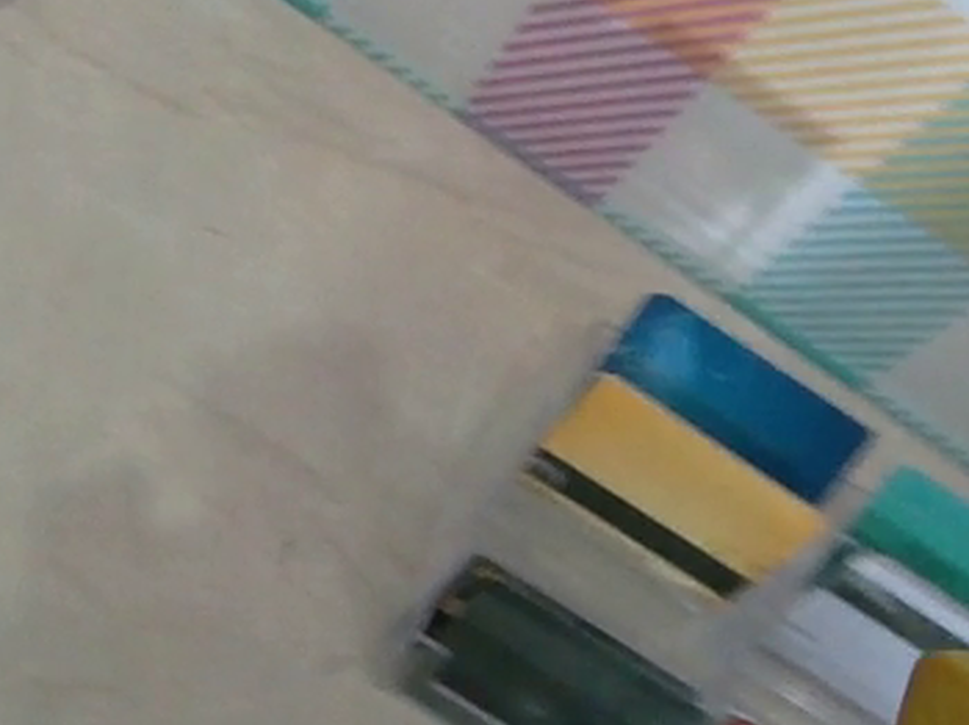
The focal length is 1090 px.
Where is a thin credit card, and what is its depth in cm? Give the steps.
Pixel: (676, 358)
Endpoints: (628, 327), (843, 470)
Size in the image = √((843 − 628)² + (470 − 327)²) = 258 px
Actual size ≈ 8.4 cm
Distance from the camera = focal length × actual size ÷ size in the image = 1090 × 8.4 ÷ 258 = 35.5 cm
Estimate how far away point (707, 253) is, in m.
0.568
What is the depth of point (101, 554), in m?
0.345
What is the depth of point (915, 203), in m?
0.507
